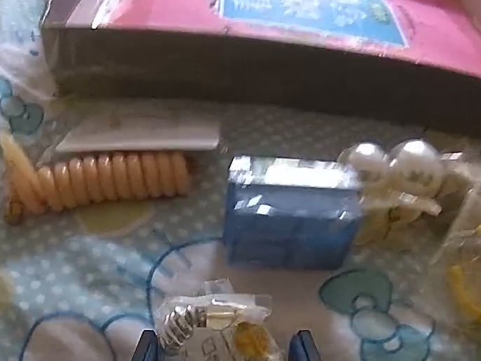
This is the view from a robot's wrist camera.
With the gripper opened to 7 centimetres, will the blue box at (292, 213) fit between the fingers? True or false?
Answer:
true
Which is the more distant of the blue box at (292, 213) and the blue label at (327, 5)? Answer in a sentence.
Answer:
Of the blue box at (292, 213) and the blue label at (327, 5), the one sitting further away is the blue label.
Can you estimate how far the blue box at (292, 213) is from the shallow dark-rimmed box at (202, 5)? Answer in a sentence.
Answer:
distance from the shallow dark-rimmed box at (202, 5) to the blue box at (292, 213) is roughly 18.3 centimetres
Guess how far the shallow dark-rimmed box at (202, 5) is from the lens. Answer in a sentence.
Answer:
The distance between the lens and the shallow dark-rimmed box at (202, 5) is 24.4 centimetres.
